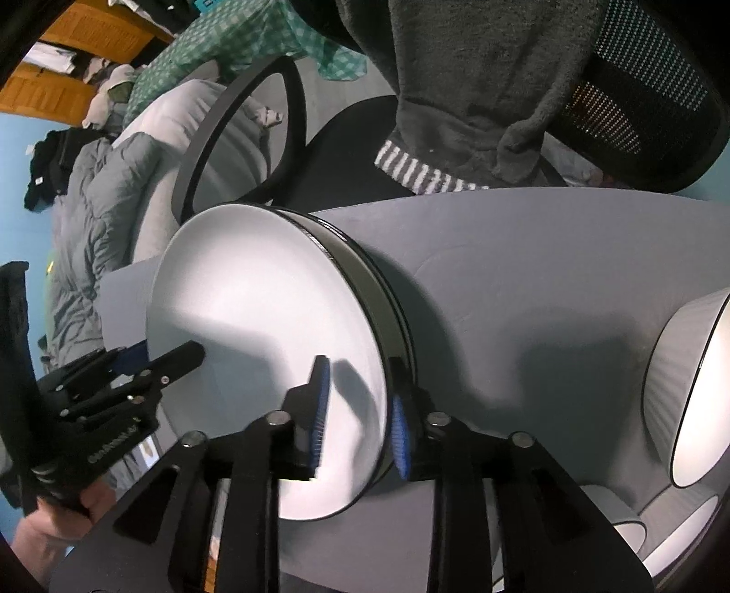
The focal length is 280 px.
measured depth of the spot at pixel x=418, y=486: 6 inches
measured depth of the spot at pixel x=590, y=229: 4 inches
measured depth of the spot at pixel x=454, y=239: 5 inches
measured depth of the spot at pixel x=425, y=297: 6 inches
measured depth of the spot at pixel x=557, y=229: 5 inches
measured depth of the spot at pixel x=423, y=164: 13 inches
